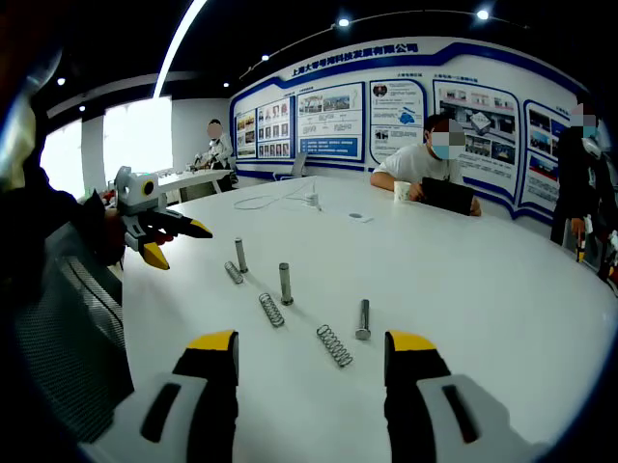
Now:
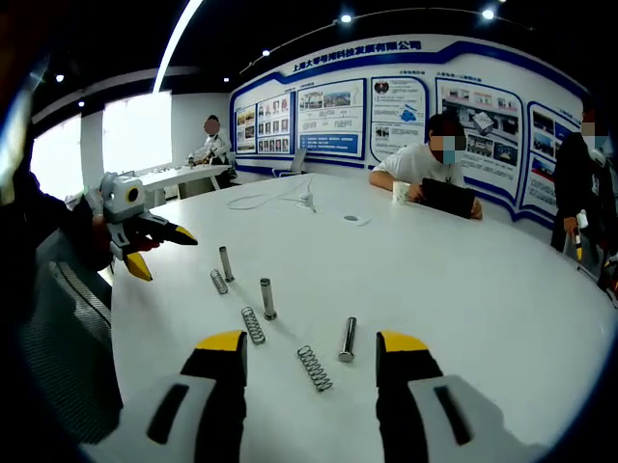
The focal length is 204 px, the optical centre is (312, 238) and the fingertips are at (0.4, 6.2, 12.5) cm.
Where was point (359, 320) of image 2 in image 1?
[371, 303]
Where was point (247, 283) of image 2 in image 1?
[262, 273]
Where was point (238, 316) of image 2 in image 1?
[255, 303]
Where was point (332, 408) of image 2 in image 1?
[353, 383]
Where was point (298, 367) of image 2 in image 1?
[317, 345]
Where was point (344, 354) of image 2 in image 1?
[361, 331]
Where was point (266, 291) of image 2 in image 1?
[285, 277]
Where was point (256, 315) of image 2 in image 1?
[274, 301]
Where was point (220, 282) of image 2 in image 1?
[235, 272]
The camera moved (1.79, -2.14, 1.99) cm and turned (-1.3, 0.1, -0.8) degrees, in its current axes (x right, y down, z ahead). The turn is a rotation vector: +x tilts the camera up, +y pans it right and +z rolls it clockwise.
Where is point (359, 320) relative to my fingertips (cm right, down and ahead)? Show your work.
Same point in image 1: (371, 303)
Lens distortion: too large to triangulate
Depth ≈ 23.7 cm
Right of the camera ≈ 5.9 cm
Down from the camera ≈ 10.4 cm
From the fingertips = (right, down, depth) − fingertips = (5.9, 10.4, 23.7) − (0.4, 6.2, 12.5) = (5.5, 4.2, 11.2) cm
Would the fingertips close on that exact spot? no
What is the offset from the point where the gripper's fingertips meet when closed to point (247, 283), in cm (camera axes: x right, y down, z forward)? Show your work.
Same point in image 1: (262, 273)
Lens distortion: too large to triangulate
Depth ≈ 30.1 cm
Right of the camera ≈ -10.1 cm
Down from the camera ≈ 7.0 cm
From the fingertips = (right, down, depth) − fingertips = (-10.1, 7.0, 30.1) − (0.4, 6.2, 12.5) = (-10.5, 0.8, 17.6) cm
Would the fingertips close on that exact spot? no
